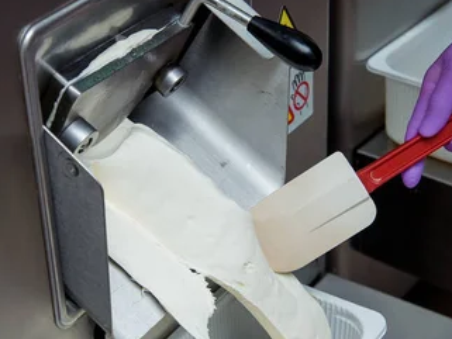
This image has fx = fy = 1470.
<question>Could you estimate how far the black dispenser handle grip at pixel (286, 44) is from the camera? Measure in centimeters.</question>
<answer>About 117.5 cm.</answer>
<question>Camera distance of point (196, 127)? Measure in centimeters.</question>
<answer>About 130.7 cm.</answer>
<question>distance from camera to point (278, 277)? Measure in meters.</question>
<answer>About 1.309 m.</answer>
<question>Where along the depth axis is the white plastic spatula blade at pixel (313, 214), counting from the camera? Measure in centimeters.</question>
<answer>About 127.9 cm.</answer>
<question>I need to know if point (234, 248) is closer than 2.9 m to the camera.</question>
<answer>Yes.</answer>
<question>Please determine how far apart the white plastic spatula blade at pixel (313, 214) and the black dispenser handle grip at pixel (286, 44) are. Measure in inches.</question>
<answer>About 7.0 in.</answer>
